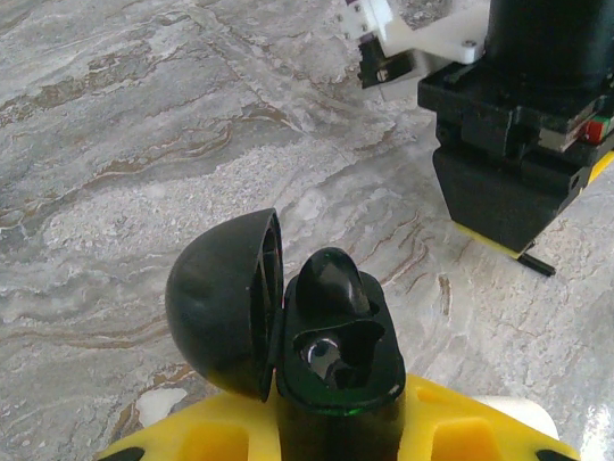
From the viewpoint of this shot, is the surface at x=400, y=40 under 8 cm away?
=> No.
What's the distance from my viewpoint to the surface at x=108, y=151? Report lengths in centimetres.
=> Close to 28.9 cm.
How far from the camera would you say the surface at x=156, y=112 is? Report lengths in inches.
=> Maybe 12.3 in.
